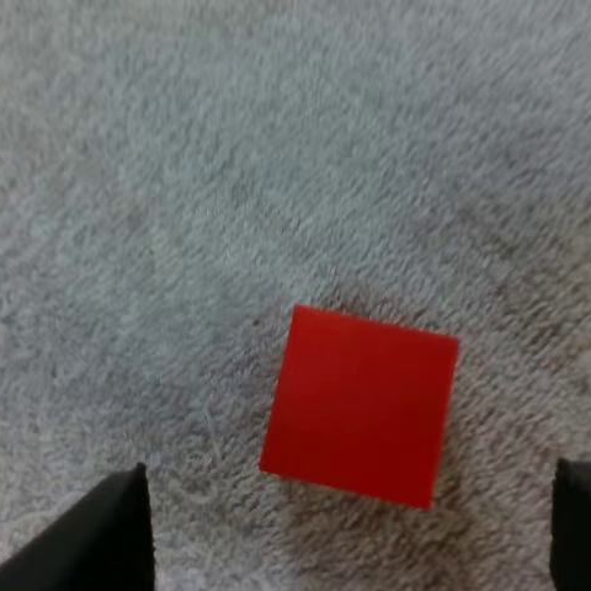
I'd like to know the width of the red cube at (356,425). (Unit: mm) It measures about 38 mm.
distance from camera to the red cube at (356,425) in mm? Estimated at 167 mm.
